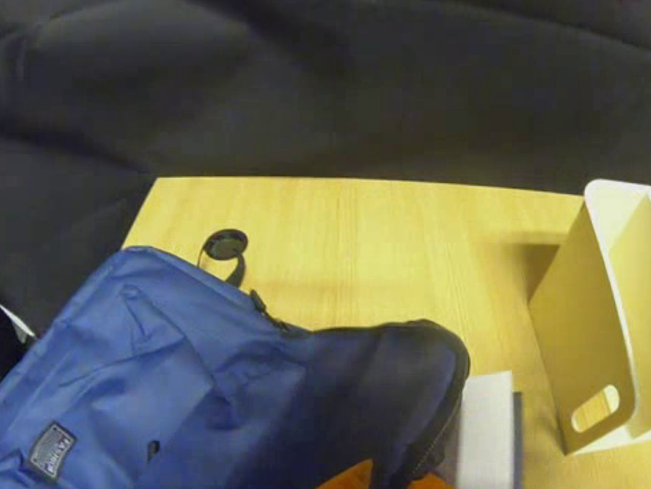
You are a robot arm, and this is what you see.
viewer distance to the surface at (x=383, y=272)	53.2 cm.
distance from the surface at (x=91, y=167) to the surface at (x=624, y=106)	72.4 cm.
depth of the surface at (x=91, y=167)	56.7 cm.
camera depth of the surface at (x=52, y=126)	48.8 cm.
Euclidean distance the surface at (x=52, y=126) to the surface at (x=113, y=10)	20.7 cm.
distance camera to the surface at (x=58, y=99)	45.6 cm.
